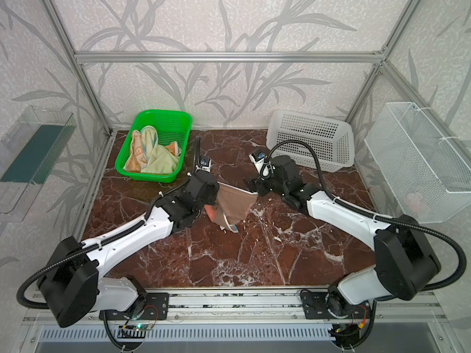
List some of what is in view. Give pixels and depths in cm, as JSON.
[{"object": "aluminium frame crossbar", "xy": [380, 57], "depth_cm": 96.0}, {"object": "green plastic basket", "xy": [174, 126], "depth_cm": 115.4}, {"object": "peach patterned towel", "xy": [137, 160], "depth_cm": 103.3}, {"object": "white wire mesh basket", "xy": [439, 189], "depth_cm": 61.5}]
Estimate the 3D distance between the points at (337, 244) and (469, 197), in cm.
39.8
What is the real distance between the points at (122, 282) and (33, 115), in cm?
57.9
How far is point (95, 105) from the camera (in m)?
1.120
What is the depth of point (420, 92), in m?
0.829
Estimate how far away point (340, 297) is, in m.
0.655
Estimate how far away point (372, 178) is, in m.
1.079
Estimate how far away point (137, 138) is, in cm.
107.0
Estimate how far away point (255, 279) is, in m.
0.807
